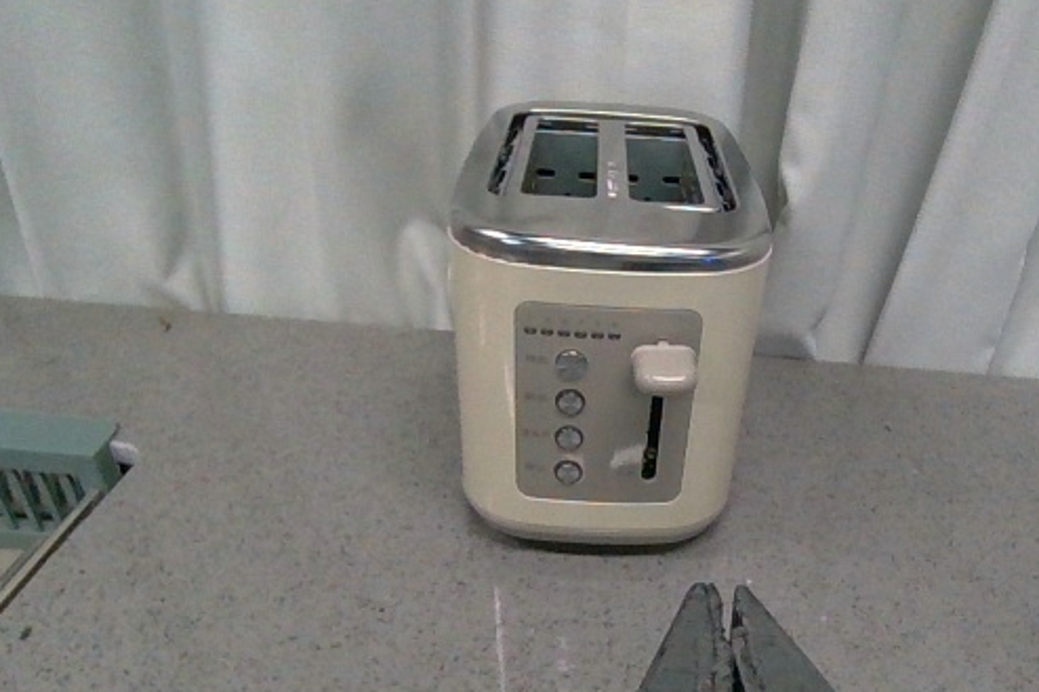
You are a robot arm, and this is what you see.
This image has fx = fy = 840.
Input: Determine the physical width of the cream toaster at (600, 238). In cm, please.
Output: Just about 14.1 centimetres.
Input: What distance is the cream toaster at (600, 238) from the camera at? In cm, please.
Output: It's 36.2 centimetres away.
